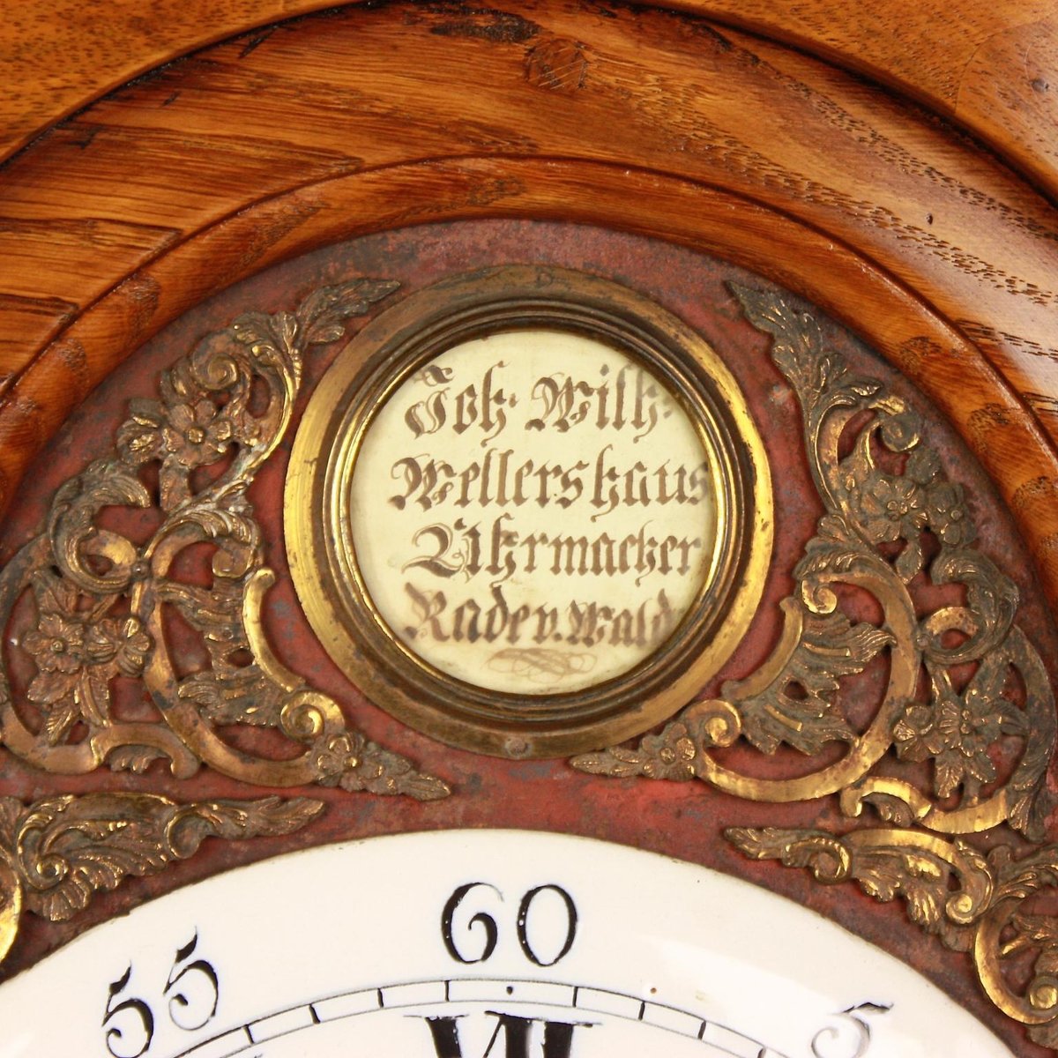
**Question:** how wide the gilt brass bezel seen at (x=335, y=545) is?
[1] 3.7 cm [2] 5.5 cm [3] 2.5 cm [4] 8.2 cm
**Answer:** [4]

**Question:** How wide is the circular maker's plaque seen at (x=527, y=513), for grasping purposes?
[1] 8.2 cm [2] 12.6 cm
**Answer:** [1]

